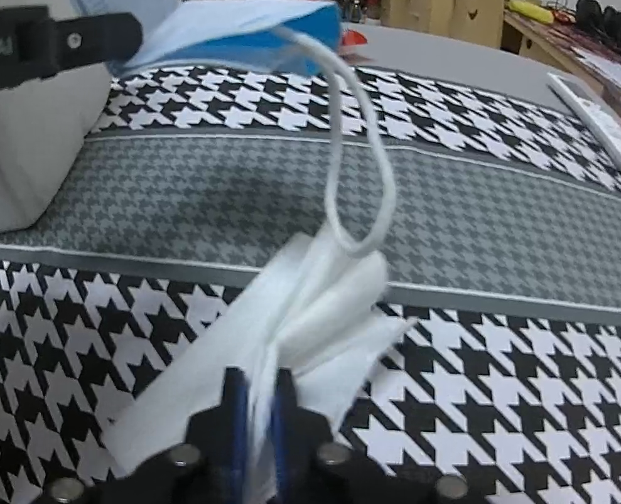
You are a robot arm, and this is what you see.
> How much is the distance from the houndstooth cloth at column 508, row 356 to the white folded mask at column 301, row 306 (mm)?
approximately 89 millimetres
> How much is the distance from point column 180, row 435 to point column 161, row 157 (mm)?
approximately 167 millimetres
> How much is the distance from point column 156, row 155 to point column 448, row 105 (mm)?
approximately 224 millimetres
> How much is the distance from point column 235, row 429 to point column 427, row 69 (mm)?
approximately 357 millimetres
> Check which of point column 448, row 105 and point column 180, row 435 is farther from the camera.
point column 448, row 105
